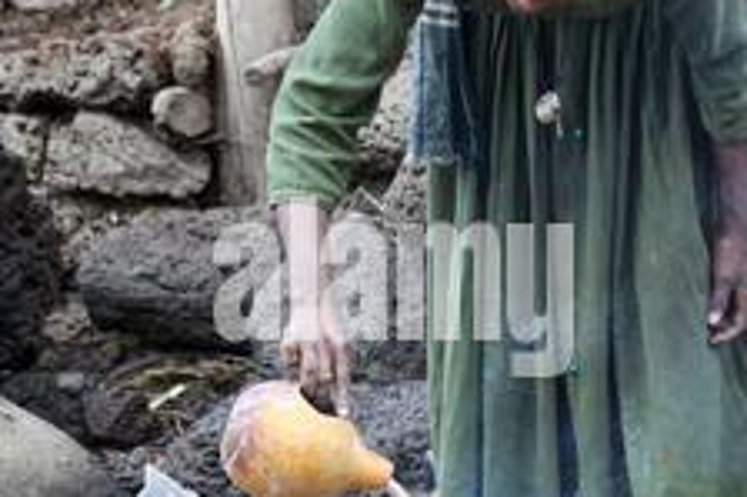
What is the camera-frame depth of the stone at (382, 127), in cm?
784.0
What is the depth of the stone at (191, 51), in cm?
817.2
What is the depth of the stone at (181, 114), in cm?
821.1
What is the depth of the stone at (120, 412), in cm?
729.5
